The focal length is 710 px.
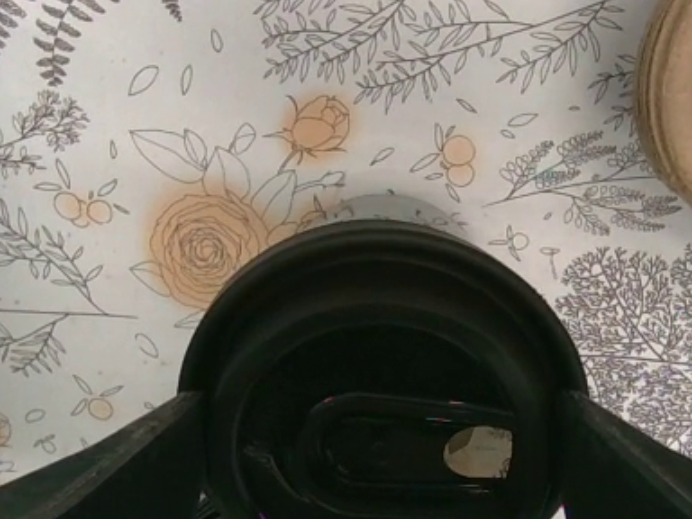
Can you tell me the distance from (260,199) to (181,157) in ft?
0.092

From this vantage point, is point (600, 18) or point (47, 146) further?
point (47, 146)

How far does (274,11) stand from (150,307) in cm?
10.7

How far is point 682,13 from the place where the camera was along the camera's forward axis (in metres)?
0.158

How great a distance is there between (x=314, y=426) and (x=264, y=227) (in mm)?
106

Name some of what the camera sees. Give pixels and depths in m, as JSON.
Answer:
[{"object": "takeout coffee", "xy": [382, 402], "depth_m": 0.144}]

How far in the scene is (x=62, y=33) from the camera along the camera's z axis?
8.83 inches

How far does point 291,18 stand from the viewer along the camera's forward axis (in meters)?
0.219

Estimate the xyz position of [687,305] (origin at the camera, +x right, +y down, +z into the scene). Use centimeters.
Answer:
(11.9, 1.6, 23.9)

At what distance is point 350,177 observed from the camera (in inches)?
9.15

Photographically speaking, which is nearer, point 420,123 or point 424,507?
point 424,507

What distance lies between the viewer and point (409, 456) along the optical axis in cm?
14.9

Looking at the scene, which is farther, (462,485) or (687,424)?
(687,424)

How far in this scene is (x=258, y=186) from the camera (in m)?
0.235

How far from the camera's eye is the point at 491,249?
23.7cm

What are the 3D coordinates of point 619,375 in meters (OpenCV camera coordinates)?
(0.099, 0.042, 0.248)

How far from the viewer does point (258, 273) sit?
0.146m
